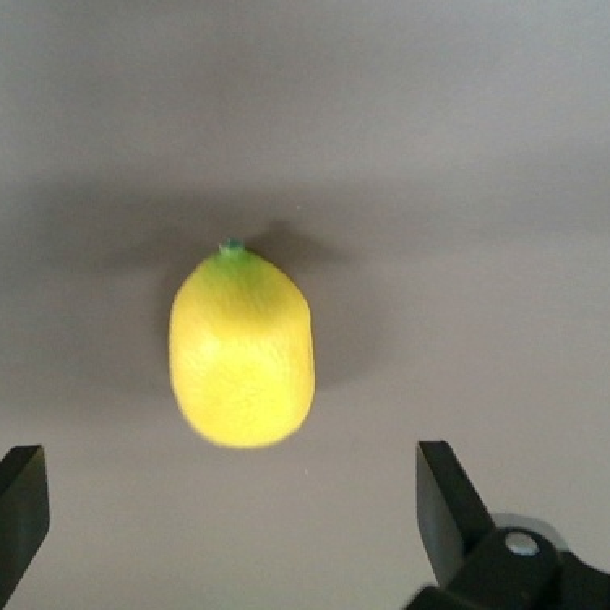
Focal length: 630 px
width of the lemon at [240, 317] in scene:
0.06 m
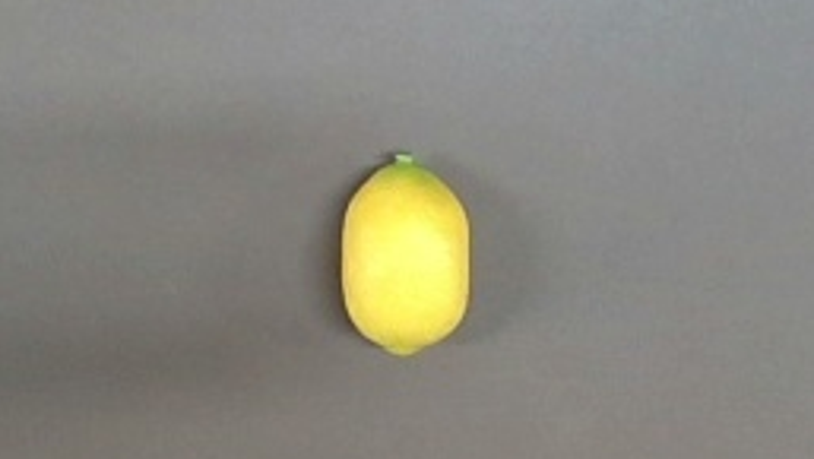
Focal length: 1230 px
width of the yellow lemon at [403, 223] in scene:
0.06 m
